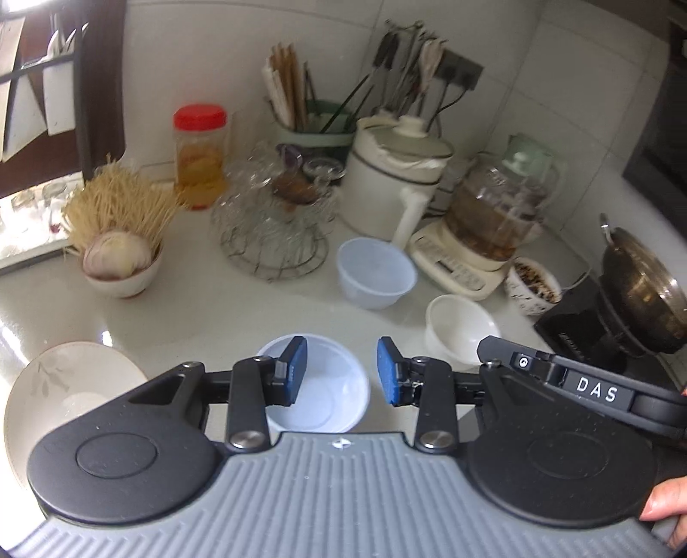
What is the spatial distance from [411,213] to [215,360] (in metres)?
0.348

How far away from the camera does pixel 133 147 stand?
46.1 centimetres

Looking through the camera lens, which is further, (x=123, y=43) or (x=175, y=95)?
(x=175, y=95)

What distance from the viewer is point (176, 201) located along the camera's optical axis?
37.6 cm

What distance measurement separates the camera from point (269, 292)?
432 millimetres

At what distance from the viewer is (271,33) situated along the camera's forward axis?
1.486 ft

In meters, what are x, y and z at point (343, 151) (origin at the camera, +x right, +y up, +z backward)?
(0.000, 0.230, -0.599)

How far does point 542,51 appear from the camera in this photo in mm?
736

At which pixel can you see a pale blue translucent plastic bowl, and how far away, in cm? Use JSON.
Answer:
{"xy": [331, 404], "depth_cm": 33.7}

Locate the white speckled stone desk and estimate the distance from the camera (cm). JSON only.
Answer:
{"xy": [241, 309], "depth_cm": 39.9}

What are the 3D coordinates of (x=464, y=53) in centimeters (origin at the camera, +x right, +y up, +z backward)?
(33.5, 59.9, -69.4)

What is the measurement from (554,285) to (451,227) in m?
0.251

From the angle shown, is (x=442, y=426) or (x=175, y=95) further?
(x=175, y=95)

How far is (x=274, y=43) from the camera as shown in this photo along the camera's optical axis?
0.471 metres

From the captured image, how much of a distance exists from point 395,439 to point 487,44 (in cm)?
103.3

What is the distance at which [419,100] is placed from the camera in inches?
24.03

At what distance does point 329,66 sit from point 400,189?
0.313 metres

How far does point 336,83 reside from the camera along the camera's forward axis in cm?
59.8
